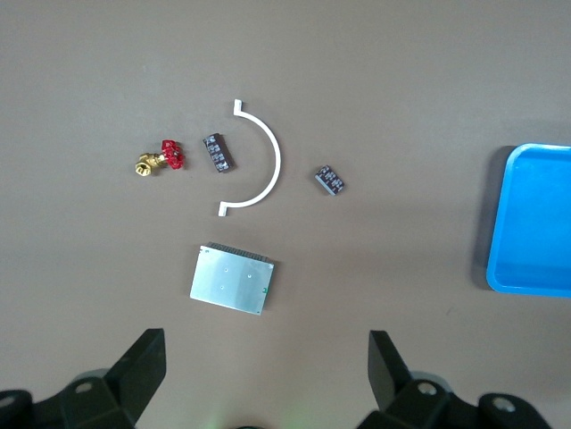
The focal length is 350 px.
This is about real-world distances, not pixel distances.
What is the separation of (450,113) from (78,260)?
717 millimetres

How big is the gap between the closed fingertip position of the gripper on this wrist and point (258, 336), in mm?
524

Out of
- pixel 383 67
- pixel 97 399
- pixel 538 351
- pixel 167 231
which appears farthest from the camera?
pixel 538 351

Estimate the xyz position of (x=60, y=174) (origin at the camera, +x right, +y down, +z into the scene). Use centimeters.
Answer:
(-40.5, -7.7, 60.8)

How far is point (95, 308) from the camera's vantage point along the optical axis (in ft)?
2.135

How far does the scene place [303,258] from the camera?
63.5 cm

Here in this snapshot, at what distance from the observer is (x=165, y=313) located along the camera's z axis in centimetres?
65.2

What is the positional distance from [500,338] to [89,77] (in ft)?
2.910

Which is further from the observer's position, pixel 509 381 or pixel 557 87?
pixel 509 381

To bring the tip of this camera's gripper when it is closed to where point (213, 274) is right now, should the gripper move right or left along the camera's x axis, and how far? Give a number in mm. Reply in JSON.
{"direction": "left", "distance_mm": 120}

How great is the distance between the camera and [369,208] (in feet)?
2.033

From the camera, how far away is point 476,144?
601 mm

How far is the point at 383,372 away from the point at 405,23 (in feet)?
1.975

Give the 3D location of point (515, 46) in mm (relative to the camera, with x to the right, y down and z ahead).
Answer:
(380, -288, 574)

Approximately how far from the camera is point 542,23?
56.8 centimetres

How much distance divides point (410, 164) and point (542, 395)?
537mm

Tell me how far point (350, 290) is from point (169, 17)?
56.6 cm

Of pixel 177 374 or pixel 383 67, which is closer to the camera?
pixel 383 67

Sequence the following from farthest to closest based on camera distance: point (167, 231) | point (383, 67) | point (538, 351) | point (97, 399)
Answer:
point (538, 351), point (167, 231), point (383, 67), point (97, 399)

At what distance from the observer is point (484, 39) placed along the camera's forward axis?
57.2 centimetres

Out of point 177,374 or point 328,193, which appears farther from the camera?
point 177,374

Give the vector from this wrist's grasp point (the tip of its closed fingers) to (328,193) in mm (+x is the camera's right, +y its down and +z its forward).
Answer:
(82, -106, 451)

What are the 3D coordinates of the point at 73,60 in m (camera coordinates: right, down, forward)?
(-0.361, -0.265, 0.577)

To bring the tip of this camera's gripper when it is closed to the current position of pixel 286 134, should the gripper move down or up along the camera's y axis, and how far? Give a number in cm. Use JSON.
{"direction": "up", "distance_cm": 20.7}

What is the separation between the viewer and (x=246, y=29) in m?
0.569

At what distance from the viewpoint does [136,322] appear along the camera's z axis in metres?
0.656

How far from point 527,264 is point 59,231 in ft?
2.835
